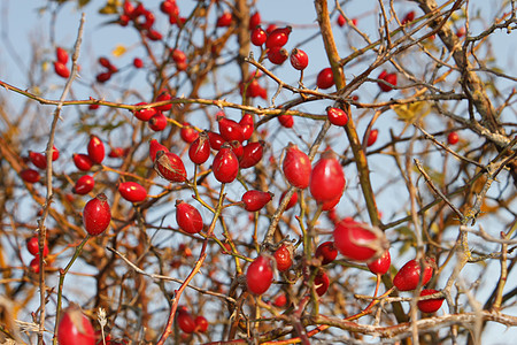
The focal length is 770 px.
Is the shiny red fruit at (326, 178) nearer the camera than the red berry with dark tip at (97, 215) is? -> Yes
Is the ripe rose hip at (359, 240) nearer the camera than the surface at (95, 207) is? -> Yes
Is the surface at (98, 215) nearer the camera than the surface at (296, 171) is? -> No
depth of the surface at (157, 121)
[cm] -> Approx. 45.4 cm
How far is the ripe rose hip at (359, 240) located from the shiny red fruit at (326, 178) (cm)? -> Approx. 2.7 cm
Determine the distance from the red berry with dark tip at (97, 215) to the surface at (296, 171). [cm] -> Approx. 10.5 cm
